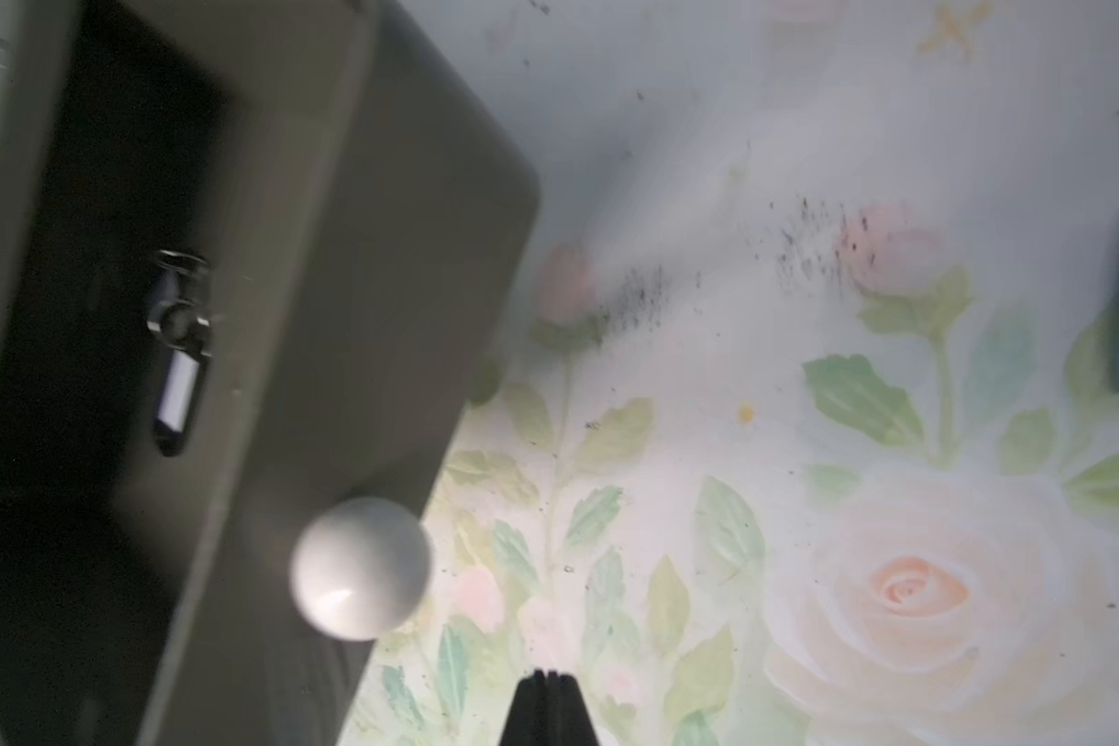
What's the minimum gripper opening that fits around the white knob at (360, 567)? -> Close to 3 cm.
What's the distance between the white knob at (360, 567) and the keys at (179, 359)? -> ~13 cm
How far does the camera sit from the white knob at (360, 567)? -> Its depth is about 9 cm.
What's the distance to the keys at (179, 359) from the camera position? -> Approximately 17 cm.
